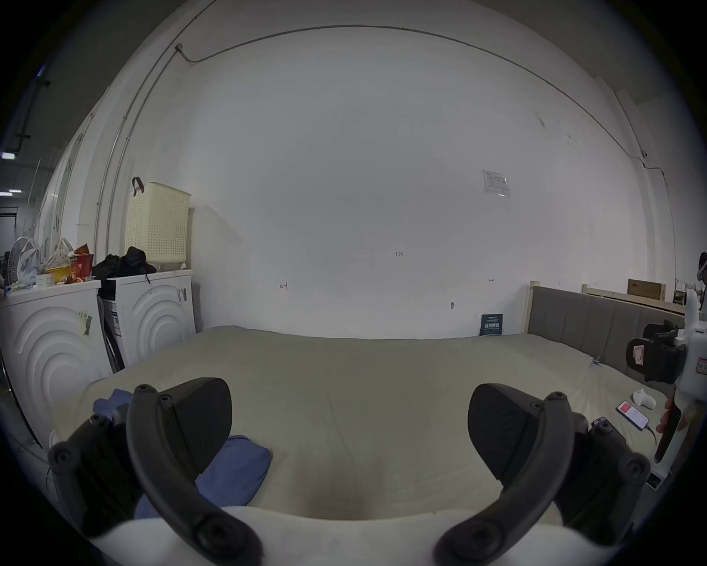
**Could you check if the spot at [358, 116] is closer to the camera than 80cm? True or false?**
False.

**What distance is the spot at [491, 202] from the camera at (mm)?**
1097mm.

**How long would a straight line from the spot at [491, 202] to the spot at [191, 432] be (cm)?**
151.0cm.

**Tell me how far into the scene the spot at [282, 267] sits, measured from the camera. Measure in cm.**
114.9cm.

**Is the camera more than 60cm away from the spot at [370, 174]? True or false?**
True.

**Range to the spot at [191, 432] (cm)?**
4.6cm.

